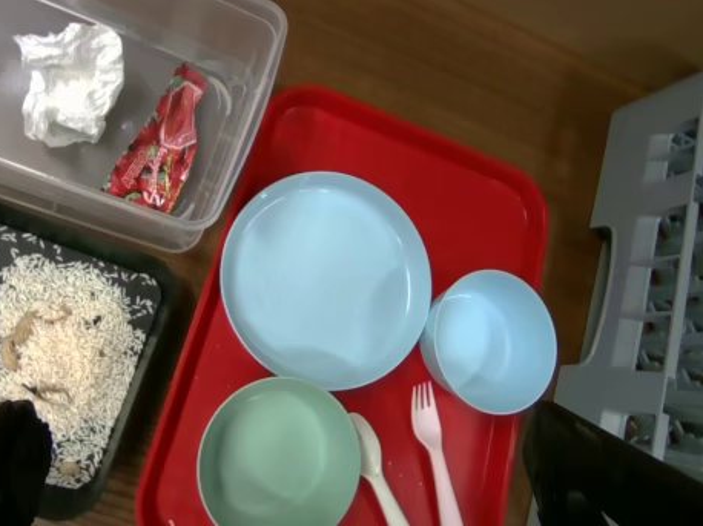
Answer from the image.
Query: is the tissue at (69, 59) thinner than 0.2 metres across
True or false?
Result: true
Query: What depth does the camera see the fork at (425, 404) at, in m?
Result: ~0.429 metres
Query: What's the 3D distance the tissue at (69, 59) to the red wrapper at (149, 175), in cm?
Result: ~10.2 centimetres
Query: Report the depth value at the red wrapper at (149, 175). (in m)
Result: ~0.406 metres
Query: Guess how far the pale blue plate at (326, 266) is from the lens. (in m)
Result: ~0.437 metres
